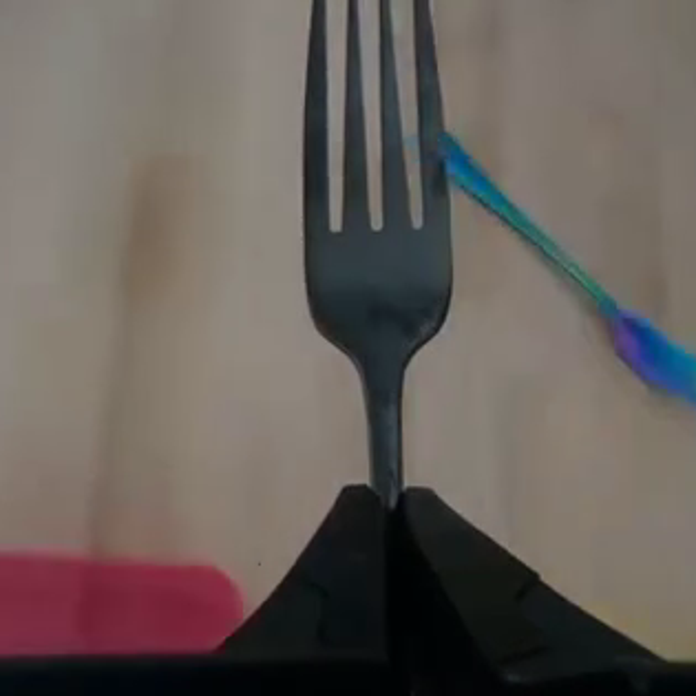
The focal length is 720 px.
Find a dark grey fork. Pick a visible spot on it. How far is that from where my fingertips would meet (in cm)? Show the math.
Where the fingertips would meet: at (402, 529), depth ≈ 11.0 cm
Dark grey fork: at (378, 268), depth ≈ 10.9 cm
Ahead = object depth - fingertip depth = 10.9 - 11.0 = -0.1 cm
Right of the fingertips ≈ -0.4 cm
Down from the fingertips ≈ -4.0 cm
Total distance = √(ahead² + right² + down²) = √((-0.1)² + (-0.4)² + (-4.0)²) = 4.0 cm
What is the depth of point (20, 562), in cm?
29.9
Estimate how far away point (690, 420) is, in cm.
36.5
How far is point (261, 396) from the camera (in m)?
0.33
